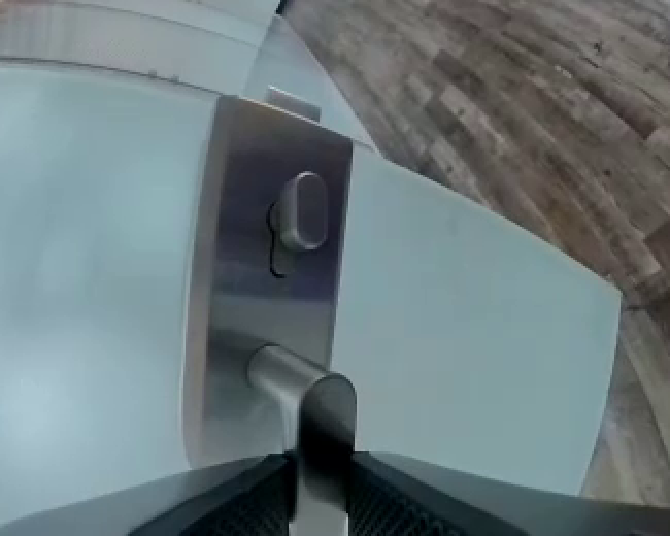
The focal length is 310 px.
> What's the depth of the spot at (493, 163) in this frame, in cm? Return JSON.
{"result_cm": 111.1}
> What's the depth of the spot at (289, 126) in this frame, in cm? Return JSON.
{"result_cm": 14.2}
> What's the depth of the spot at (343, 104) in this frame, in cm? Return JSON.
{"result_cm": 202.2}
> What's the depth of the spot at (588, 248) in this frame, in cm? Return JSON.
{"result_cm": 79.9}
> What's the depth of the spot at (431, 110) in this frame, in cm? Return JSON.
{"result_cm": 141.2}
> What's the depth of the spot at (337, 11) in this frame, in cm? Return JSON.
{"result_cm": 247.2}
